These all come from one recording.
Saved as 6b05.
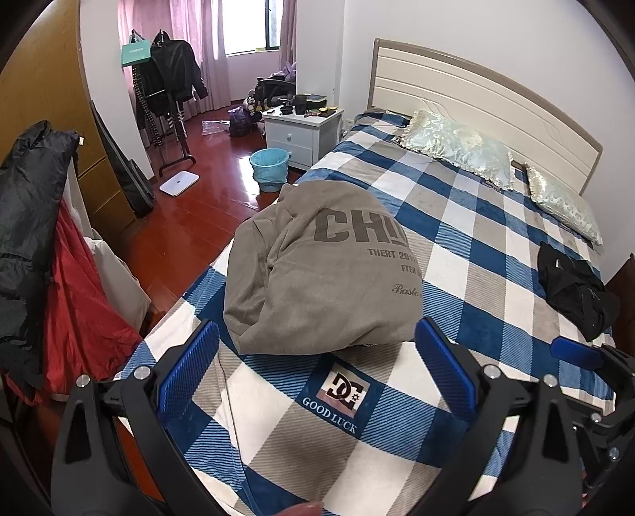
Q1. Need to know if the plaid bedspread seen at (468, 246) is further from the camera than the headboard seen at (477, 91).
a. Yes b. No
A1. b

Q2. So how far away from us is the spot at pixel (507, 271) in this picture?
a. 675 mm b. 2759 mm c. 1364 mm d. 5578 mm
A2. a

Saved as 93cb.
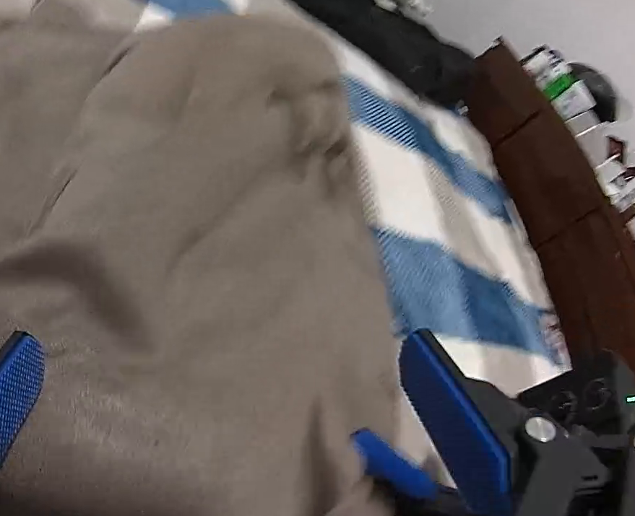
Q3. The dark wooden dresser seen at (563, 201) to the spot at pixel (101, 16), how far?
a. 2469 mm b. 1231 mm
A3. b

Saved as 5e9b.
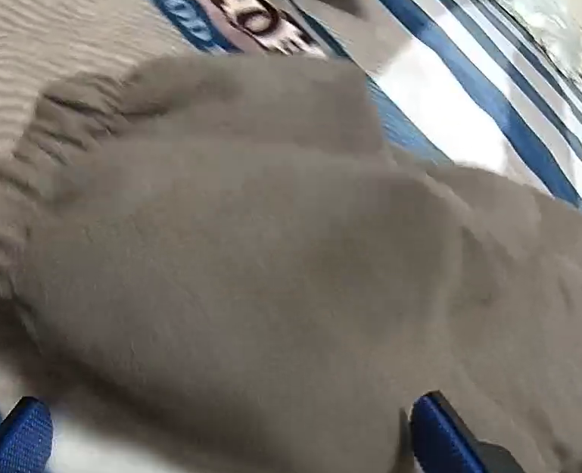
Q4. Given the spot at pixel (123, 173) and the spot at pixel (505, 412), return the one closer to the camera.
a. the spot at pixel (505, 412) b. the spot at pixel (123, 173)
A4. b

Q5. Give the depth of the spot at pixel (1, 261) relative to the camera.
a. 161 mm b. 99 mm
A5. b

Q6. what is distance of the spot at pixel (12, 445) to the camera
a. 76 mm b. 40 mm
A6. a

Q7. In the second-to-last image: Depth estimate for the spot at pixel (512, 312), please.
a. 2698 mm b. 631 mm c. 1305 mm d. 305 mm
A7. b

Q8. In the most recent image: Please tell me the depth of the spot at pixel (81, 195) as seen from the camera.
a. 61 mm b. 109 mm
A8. b

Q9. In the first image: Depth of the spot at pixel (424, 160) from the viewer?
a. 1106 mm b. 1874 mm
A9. a

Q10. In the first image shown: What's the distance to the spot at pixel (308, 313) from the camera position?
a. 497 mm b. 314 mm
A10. b

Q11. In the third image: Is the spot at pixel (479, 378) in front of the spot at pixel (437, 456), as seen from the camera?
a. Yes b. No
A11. b

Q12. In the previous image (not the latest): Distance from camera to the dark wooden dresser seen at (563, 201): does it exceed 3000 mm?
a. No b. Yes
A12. a

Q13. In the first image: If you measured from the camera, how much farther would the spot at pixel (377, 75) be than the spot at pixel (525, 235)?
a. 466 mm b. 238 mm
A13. a

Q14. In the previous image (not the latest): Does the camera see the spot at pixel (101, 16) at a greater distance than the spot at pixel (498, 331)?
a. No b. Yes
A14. a

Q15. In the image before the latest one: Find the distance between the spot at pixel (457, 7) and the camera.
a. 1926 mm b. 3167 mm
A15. a

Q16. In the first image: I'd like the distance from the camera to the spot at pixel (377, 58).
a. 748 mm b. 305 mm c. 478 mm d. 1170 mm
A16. d

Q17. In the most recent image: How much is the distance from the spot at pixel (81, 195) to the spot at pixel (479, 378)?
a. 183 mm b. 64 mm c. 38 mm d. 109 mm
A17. a

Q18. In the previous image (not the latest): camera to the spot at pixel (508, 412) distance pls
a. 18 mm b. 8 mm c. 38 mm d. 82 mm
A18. d

